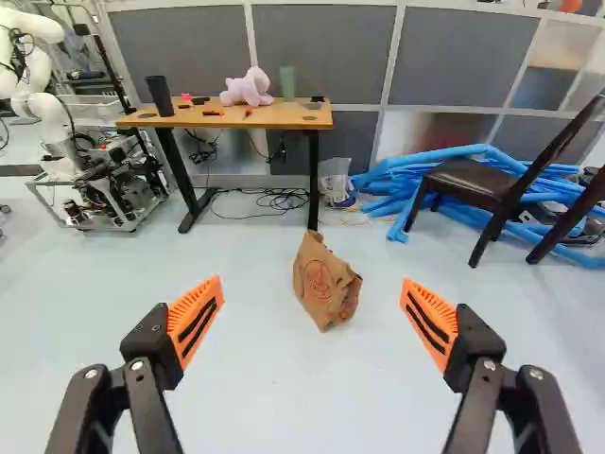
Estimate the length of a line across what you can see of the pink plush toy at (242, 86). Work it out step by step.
Physical size ≈ 24.2 cm
Opposite edges: (226, 86), (269, 86)
Size in the image = 269 − 226 = 43 px
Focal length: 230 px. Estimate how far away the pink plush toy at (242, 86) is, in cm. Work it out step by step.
Distance from the camera = focal length × physical size / size in the image = 230 × 24.2 / 43 = 129.4 cm
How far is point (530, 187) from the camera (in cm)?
154.4
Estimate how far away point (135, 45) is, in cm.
131.6
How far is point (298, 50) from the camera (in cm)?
133.4
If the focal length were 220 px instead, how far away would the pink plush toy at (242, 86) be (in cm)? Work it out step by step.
Distance from the camera = focal length × physical size / size in the image = 220 × 24.2 / 43 = 123.8 cm
